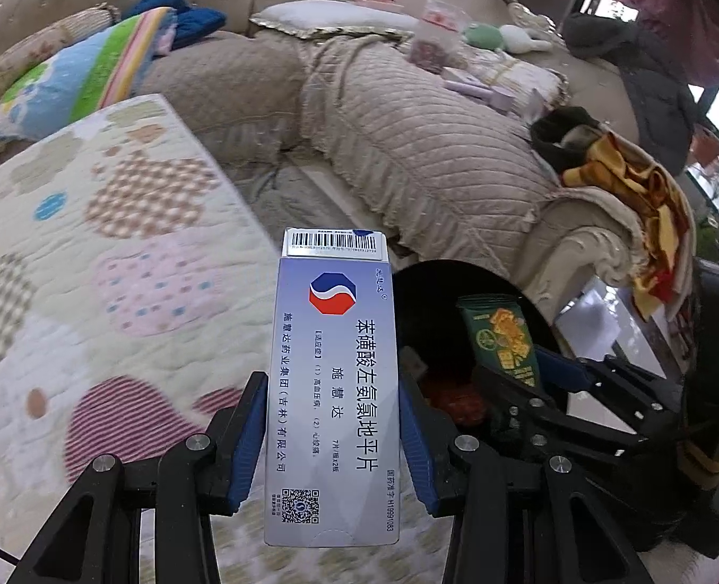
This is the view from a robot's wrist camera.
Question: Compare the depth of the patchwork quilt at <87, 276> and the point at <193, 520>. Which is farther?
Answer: The patchwork quilt at <87, 276>

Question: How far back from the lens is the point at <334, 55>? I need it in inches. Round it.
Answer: 34 in

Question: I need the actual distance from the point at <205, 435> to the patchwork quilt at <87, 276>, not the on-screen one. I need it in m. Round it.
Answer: 0.20 m

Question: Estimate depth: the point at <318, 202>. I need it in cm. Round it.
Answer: 99 cm

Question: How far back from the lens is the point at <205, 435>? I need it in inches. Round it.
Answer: 3 in

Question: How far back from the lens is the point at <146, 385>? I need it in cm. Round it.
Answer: 16 cm

